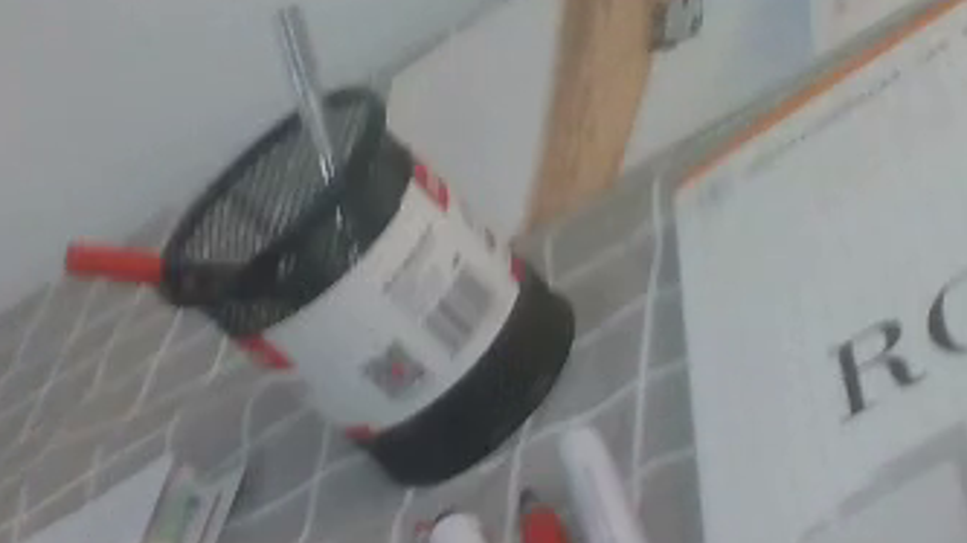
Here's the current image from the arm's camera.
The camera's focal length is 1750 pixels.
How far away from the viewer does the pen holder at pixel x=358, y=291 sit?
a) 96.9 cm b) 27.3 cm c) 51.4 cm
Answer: c
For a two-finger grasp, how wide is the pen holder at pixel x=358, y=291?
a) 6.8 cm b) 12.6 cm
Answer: a
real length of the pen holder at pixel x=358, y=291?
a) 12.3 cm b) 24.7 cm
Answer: a
